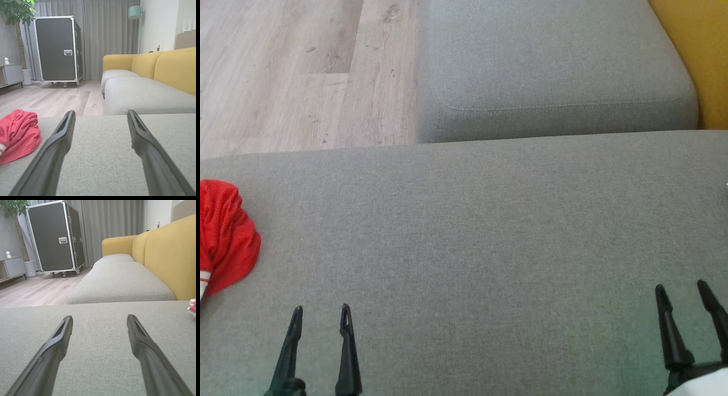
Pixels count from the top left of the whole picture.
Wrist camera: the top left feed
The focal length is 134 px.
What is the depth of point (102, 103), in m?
1.805
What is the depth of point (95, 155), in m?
0.288
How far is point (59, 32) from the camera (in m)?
2.393
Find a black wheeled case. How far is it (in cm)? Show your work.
Pixel: (58, 49)
Edges: (56, 16), (59, 82)
Span in pixels = sqrt((59 - 56)^2 + (82 - 16)^2) = 66 px
True span ≈ 118.1 cm
Distance from the camera = focal length * true span / span in pixels = 134 * 118.1 / 66 = 239.8 cm
